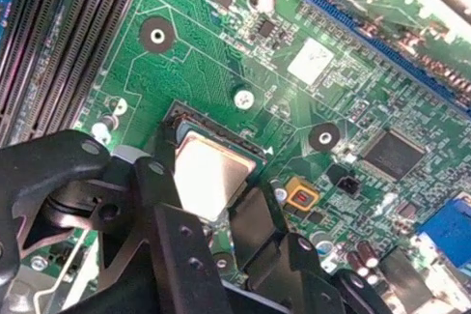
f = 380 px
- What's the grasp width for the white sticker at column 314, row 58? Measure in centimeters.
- approx. 1.1 centimeters
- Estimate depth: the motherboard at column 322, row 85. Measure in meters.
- approx. 0.141 meters
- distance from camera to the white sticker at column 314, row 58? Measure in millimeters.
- approx. 135 millimeters
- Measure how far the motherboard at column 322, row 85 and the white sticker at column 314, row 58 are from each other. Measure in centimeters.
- approx. 1.1 centimeters
